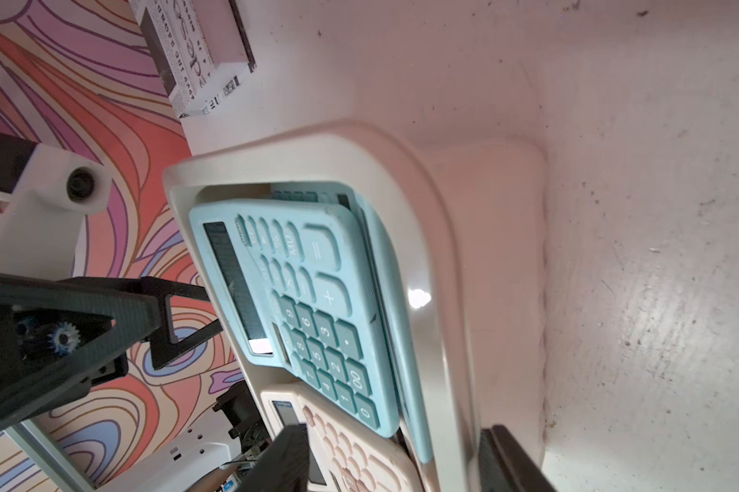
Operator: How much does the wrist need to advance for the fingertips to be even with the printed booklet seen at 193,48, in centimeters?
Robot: 31.7
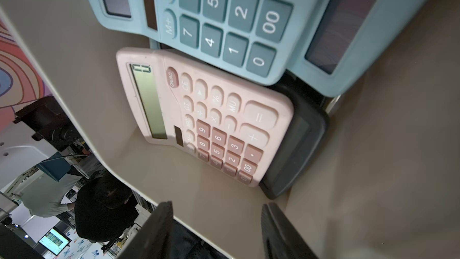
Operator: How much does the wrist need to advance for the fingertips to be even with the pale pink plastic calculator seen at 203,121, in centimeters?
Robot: 7.9
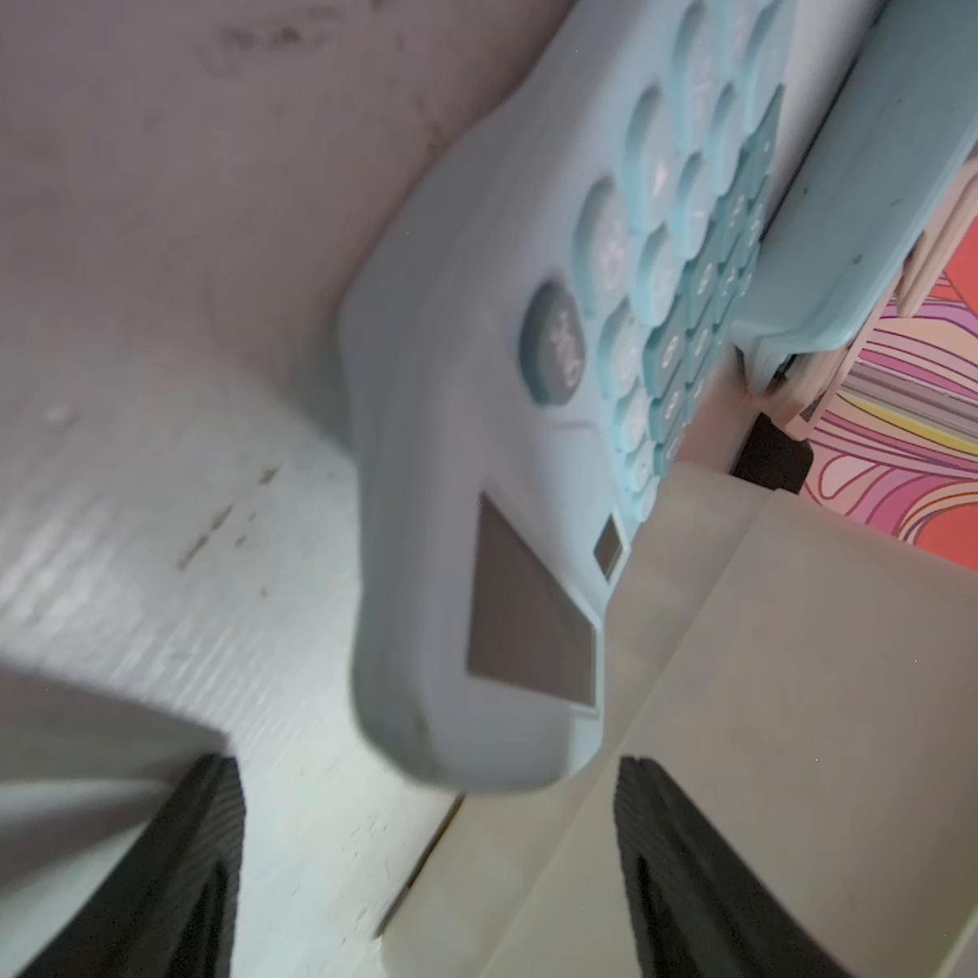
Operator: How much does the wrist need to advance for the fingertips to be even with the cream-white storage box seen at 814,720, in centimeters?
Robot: 6.2
